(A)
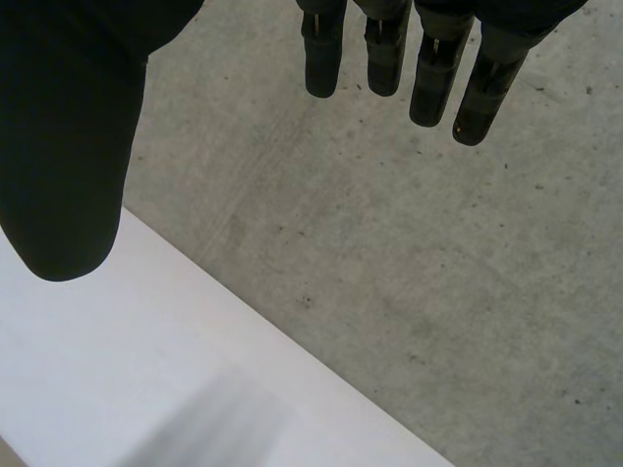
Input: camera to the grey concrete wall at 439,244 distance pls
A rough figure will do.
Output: Around 25 inches
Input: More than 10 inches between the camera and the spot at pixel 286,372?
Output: Yep
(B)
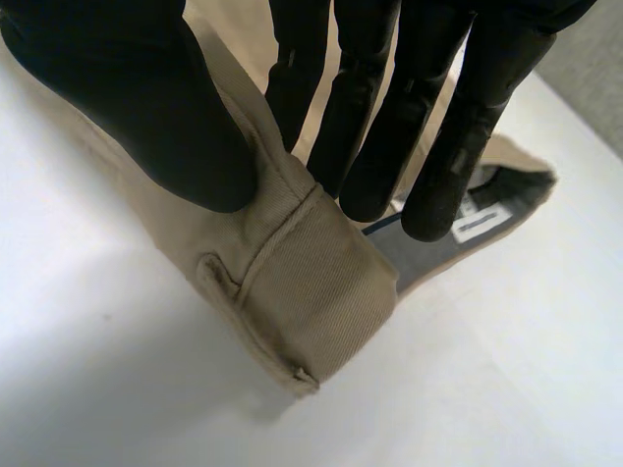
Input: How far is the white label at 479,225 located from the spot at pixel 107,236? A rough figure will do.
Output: Around 10 inches
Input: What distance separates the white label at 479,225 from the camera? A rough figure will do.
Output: Around 12 inches
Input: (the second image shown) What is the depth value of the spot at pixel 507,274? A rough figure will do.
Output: Around 12 inches
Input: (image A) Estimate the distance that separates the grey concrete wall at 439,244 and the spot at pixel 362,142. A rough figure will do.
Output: Around 8 inches
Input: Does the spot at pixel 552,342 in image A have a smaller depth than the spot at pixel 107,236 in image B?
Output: Nope
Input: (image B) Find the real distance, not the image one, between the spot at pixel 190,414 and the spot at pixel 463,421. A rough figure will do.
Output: Around 6 inches
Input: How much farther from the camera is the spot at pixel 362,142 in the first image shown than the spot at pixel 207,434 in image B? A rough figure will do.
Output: 19 inches
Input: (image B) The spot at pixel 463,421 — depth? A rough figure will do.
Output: Around 8 inches
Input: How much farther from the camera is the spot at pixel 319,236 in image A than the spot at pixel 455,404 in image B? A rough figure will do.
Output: 18 inches
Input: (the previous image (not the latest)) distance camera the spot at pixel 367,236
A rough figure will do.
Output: Around 26 inches
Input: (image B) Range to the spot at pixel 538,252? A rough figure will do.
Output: Around 13 inches
